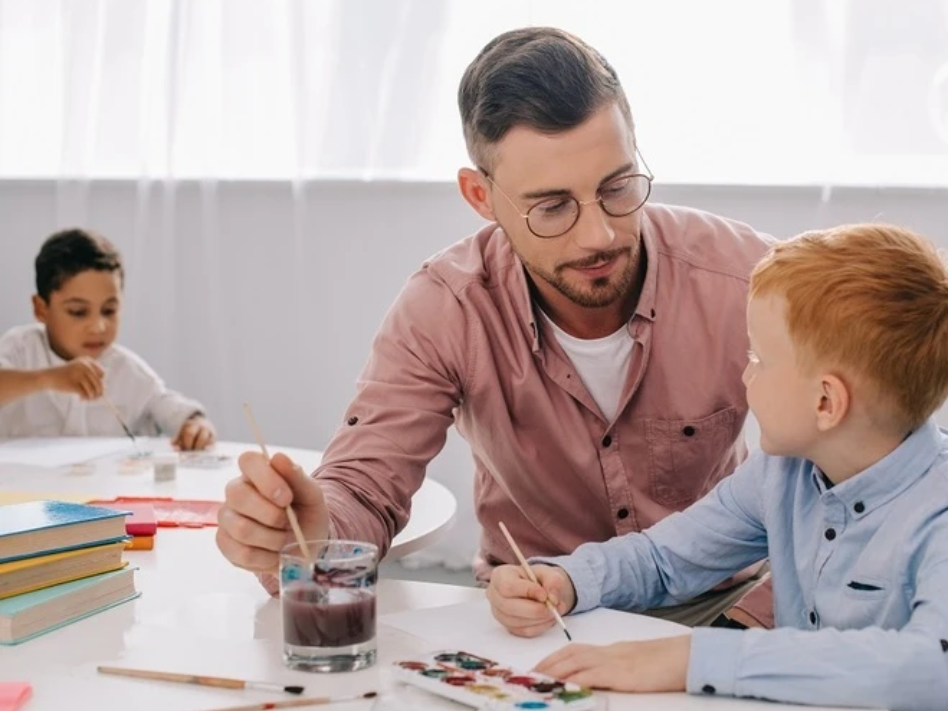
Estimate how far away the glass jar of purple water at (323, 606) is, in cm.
118.8
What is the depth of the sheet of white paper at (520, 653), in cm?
131.5
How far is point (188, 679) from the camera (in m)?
1.148
